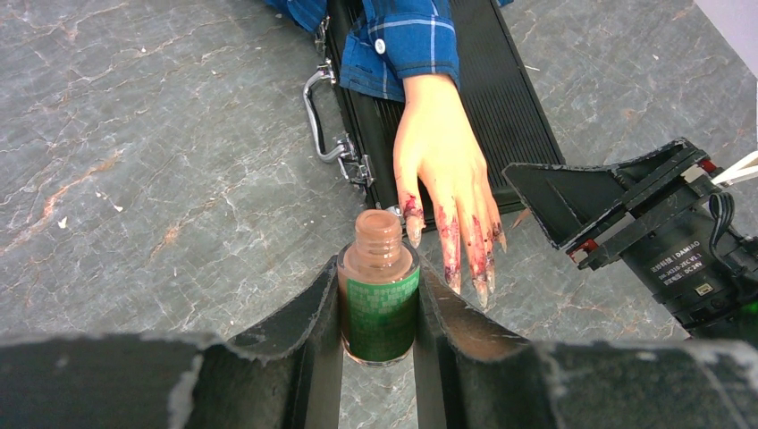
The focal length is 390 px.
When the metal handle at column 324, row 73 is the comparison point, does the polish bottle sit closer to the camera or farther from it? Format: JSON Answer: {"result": "closer"}
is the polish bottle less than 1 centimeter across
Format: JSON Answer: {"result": false}
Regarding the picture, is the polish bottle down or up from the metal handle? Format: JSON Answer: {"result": "down"}
